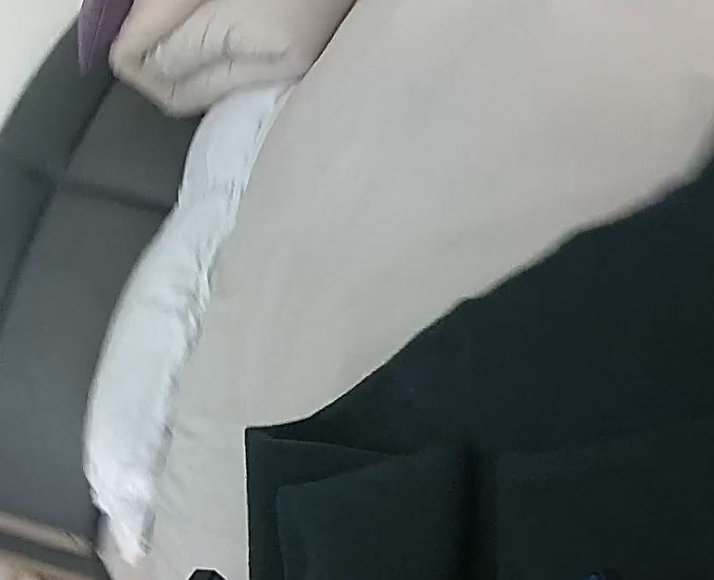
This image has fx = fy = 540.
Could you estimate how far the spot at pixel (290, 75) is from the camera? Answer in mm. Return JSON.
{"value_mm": 1051}

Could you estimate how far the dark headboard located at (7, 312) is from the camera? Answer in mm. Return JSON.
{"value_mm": 1174}

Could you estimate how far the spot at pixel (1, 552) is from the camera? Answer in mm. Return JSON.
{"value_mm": 1058}

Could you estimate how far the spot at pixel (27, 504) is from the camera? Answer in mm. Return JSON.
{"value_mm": 1117}

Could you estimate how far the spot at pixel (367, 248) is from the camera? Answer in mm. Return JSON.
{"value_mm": 440}

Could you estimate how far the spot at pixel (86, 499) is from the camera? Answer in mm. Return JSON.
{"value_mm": 1168}

